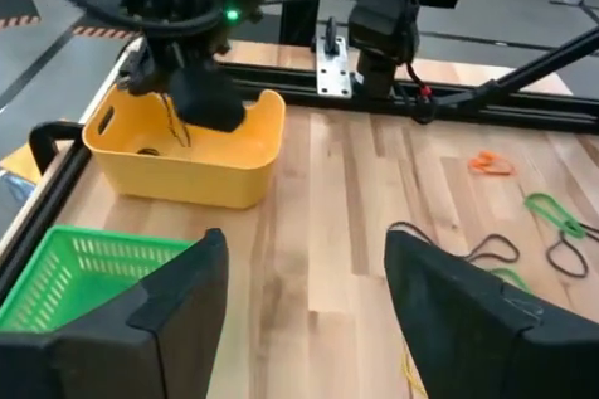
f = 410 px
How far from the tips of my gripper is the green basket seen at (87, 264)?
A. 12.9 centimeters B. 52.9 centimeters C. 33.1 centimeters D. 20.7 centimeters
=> C
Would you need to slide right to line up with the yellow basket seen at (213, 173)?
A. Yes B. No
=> B
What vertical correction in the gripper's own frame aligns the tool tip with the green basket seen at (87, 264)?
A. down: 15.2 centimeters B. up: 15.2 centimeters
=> A
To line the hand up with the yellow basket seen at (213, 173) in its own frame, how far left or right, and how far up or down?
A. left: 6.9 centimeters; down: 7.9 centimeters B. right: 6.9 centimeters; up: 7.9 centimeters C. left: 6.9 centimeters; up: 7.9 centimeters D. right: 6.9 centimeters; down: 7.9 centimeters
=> A
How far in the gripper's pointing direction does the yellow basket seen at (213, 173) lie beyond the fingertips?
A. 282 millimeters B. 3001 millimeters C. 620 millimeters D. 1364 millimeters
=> A
